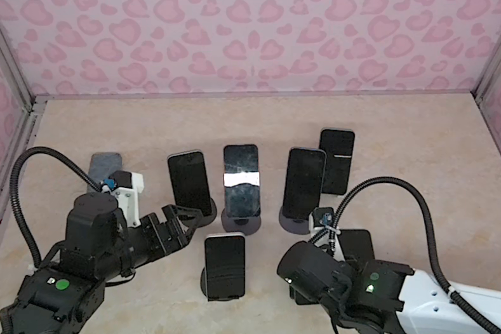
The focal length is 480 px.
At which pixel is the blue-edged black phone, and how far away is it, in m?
(303, 190), 0.916 m
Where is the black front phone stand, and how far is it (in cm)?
(211, 298), 86.0 cm
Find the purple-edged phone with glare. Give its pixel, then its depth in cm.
(242, 176), 94.2 cm
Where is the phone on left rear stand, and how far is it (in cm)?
(189, 173), 91.3 cm
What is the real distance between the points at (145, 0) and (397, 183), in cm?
67.1
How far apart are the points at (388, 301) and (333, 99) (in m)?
0.747
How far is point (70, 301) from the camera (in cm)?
55.1
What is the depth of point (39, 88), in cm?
124.5
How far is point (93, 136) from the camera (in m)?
1.149
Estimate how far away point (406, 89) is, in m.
1.269
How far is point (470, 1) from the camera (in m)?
1.066
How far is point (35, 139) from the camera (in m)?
1.151
